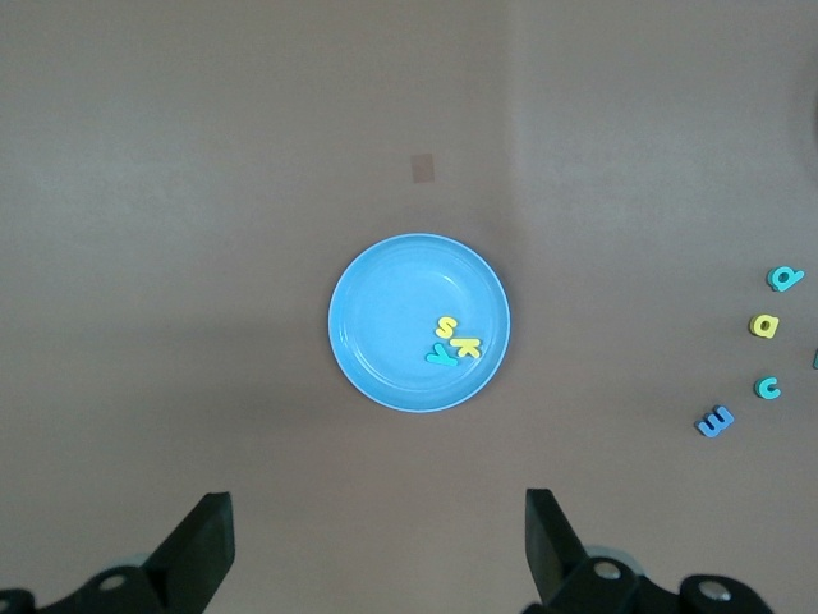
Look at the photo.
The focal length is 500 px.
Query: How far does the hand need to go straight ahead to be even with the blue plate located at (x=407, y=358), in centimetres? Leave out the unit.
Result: 39.7
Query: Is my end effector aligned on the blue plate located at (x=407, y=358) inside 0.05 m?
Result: yes
